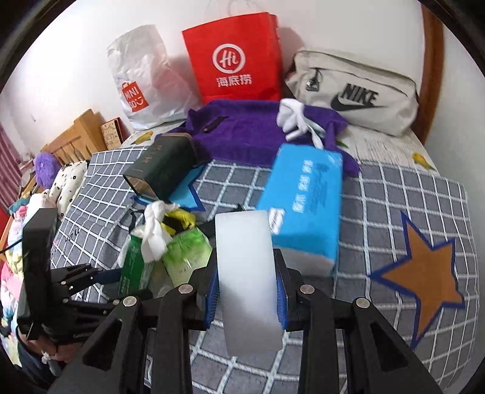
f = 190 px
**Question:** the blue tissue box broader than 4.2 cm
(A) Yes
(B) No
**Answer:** (A)

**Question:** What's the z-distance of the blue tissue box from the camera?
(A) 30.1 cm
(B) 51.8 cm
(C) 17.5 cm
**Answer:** (C)

